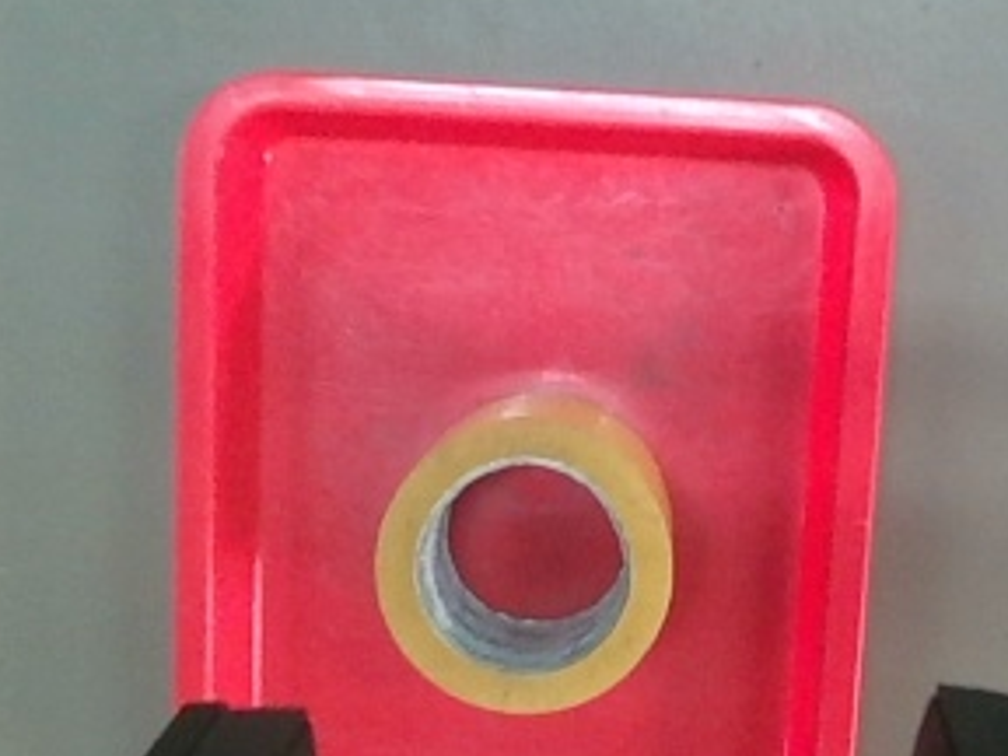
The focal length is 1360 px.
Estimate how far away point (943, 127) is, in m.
0.527
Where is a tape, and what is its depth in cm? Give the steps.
Position in the image: (502, 659)
Opposite edges: (523, 397), (523, 712)
Size in the image = 712 - 397 = 315 px
Physical size: about 11.8 cm
Depth = focal length * physical size / size in the image = 1360 * 11.8 / 315 = 50.9 cm
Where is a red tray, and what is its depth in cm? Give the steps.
Position in the image: (407, 253)
Opposite edges: (179, 488), (871, 531)
Size in the image = sqrt((871 - 179)^2 + (531 - 488)^2) = 693 px
Physical size: about 26.5 cm
Depth = focal length * physical size / size in the image = 1360 * 26.5 / 693 = 52.0 cm
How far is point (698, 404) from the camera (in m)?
0.539
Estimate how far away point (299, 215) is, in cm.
52.7
